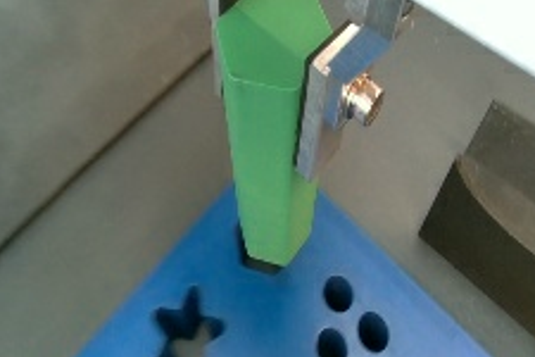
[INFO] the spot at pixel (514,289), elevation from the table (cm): 2.4
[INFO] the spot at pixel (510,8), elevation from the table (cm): 23.2
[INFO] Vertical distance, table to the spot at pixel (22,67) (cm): 7.0
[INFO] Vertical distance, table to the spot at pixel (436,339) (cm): 5.0
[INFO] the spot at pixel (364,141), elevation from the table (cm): 0.0
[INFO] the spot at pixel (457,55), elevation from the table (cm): 0.0
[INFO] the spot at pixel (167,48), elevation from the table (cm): 2.3
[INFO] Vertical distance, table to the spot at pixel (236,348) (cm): 5.0
